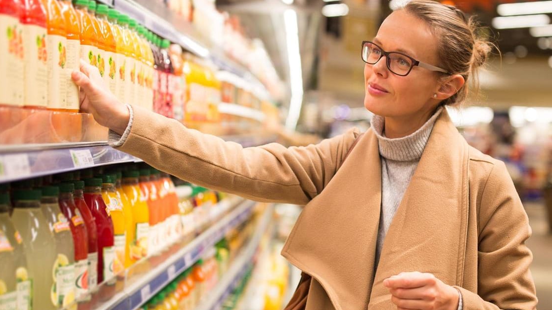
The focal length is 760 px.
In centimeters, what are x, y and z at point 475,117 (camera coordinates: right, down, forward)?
(840, -160, 3127)

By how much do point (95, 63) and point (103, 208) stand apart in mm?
440

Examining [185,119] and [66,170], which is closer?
[66,170]

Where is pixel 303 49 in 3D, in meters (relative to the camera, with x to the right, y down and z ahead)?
(0.27, -1.02, 7.31)

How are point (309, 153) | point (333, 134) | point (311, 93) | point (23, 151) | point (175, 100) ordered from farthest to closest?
point (333, 134) > point (311, 93) > point (175, 100) > point (309, 153) > point (23, 151)

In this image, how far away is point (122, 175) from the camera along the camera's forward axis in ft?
7.94

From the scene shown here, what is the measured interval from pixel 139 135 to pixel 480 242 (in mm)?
812

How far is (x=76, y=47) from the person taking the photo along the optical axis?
5.47 ft

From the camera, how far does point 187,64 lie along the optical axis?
9.43 feet

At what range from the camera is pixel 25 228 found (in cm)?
163

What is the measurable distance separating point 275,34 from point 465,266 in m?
5.02

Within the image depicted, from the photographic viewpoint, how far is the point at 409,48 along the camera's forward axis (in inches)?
69.7

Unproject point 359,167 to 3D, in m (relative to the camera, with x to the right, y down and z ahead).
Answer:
(0.21, 0.03, 1.89)

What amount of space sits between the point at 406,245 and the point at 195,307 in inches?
69.8

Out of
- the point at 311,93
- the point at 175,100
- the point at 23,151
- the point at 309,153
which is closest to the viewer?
the point at 23,151

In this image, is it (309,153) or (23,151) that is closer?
(23,151)

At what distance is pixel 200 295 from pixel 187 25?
1237 mm

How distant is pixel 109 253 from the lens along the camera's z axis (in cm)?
203

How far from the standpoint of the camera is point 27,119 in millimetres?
1388

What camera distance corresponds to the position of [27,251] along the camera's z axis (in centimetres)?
159

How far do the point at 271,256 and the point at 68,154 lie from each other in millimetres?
5039

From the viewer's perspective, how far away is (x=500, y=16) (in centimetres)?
1717

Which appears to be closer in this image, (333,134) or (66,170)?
(66,170)
